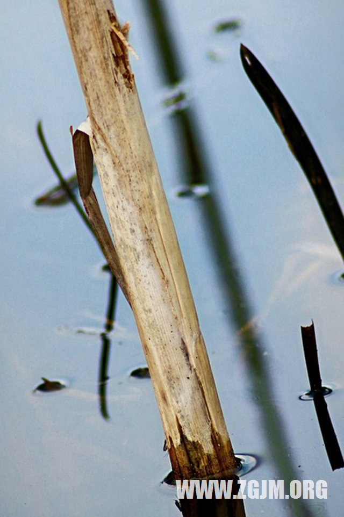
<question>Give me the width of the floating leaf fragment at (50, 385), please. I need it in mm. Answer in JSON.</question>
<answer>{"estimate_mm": 5}</answer>
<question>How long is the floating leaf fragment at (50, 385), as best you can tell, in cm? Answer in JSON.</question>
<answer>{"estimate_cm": 1.0}</answer>
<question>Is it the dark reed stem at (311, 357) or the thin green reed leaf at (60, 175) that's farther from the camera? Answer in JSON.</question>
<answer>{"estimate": "thin green reed leaf"}</answer>
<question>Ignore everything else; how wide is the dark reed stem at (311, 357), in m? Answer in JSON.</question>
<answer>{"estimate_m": 0.004}</answer>
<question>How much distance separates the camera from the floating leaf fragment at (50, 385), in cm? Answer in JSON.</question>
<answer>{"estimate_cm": 40.2}</answer>
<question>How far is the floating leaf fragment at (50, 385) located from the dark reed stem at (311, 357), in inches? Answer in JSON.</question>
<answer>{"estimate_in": 4.2}</answer>
